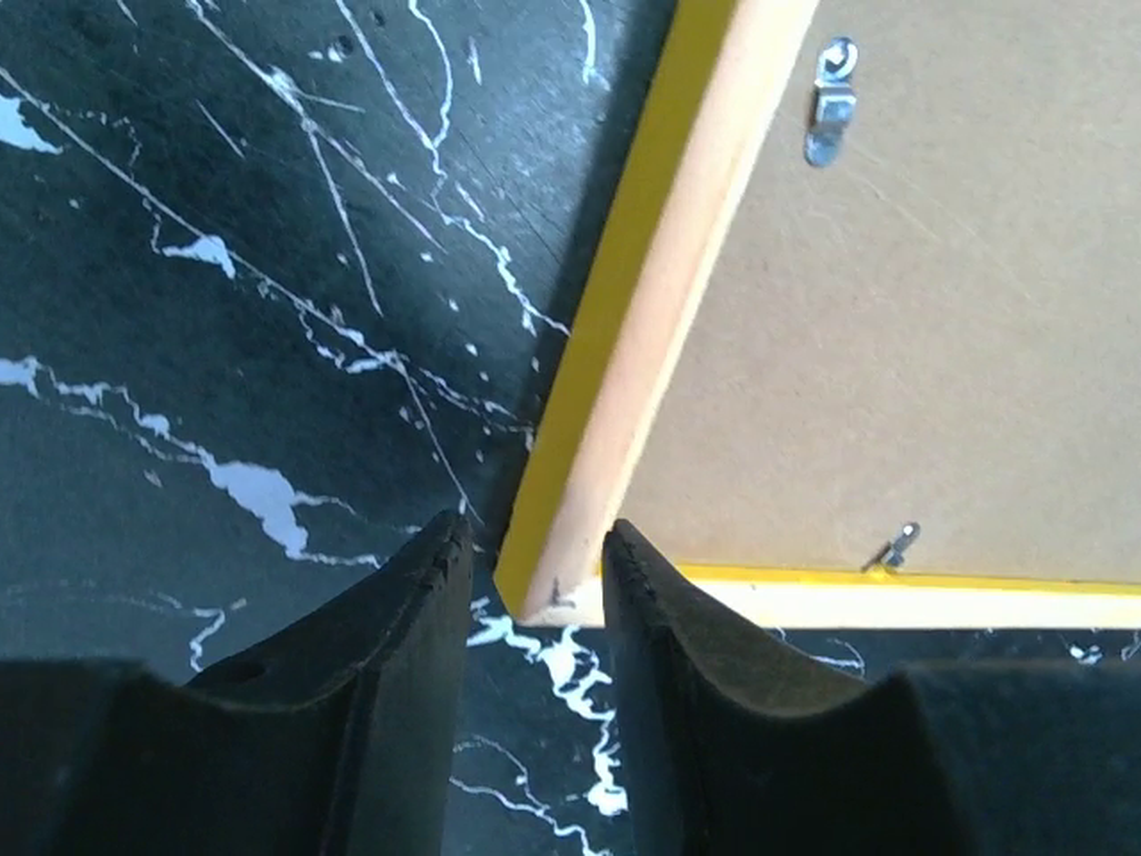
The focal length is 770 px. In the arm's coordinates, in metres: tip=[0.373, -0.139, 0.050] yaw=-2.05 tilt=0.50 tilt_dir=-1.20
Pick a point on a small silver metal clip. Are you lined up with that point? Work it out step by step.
Small silver metal clip: pixel (835, 98)
Where the gripper would land: (490, 455)
Error right in the picture ≈ 0.070 m
Error up in the picture ≈ 0.072 m
Picture right, in the arm's axes = (cos(yaw), sin(yaw)) = (cos(-2.05), sin(-2.05)) = (-0.461, -0.887)
Picture up, in the arm's axes = (-sin(yaw), cos(yaw)) = (0.887, -0.461)
Move = error right × picture right + error up × picture up = 0.070 × (-0.461, -0.887) + 0.072 × (0.887, -0.461) = (0.032, -0.095) m
Target = tip + move = (0.373, -0.139) + (0.032, -0.095) = (0.405, -0.234) m
Distance to move = √(0.032² + (-0.095)²) = 0.100 m
Lined up (within 0.02 m)? 0.100 ≥ 0.02, so no
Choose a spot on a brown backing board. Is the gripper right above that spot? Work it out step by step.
Brown backing board: pixel (997, 357)
Where the gripper would land: (490, 455)
Error right in the picture ≈ 0.135 m
Error up in the picture ≈ 0.008 m
Picture right, in the arm's axes = (cos(yaw), sin(yaw)) = (cos(-2.05), sin(-2.05)) = (-0.461, -0.887)
Picture up, in the arm's axes = (-sin(yaw), cos(yaw)) = (0.887, -0.461)
Move = error right × picture right + error up × picture up = 0.135 × (-0.461, -0.887) + 0.008 × (0.887, -0.461) = (-0.055, -0.123) m
Target = tip + move = (0.373, -0.139) + (-0.055, -0.123) = (0.318, -0.262) m
Distance to move = √((-0.055)² + (-0.123)²) = 0.135 m
Lined up (within 0.02 m)? 0.135 ≥ 0.02, so no
